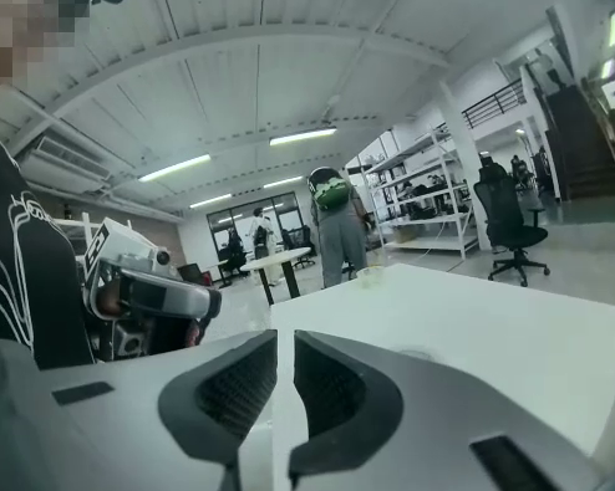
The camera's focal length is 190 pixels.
(1) Camera-to-surface at (306, 86) range? I need it in centimeters.
Solution: 183 centimeters.
(2) Along the viewing direction, how far away is the surface at (137, 121)? I need it in centimeters.
Solution: 127 centimeters.
(3) Depth of the surface at (214, 131) from the viewer? I need it in centimeters.
Solution: 209 centimeters.
(4) Is it the surface at (408, 106) or the surface at (341, 88) that's farther from the camera?
Solution: The surface at (408, 106).
(5) From this vantage point, how far off is the surface at (382, 96)? I need it in centimeters.
Solution: 237 centimeters.
(6) Find the distance between the surface at (258, 81) and the camera. I need it in centimeters.
Solution: 152 centimeters.
(7) Please give distance of the surface at (137, 121) from the surface at (214, 131). I need it in centimeters.
Solution: 101 centimeters.
(8) How far does the surface at (408, 106) sit from the surface at (382, 96)? I need it in centimeters.
Solution: 46 centimeters.
